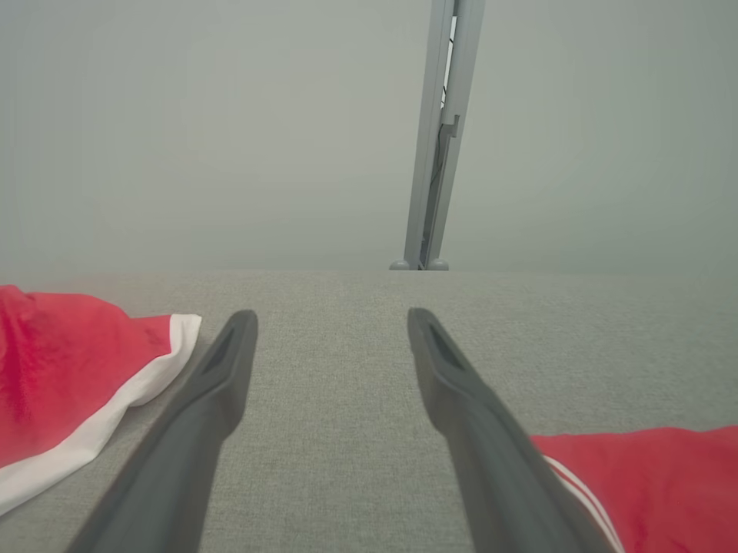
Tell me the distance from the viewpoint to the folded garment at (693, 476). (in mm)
187 mm

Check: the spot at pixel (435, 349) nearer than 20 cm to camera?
yes

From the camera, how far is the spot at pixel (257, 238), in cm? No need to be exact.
70 cm

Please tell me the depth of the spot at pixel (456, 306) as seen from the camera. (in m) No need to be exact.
0.37 m

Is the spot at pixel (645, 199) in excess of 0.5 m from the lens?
yes

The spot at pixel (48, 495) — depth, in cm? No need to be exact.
18 cm

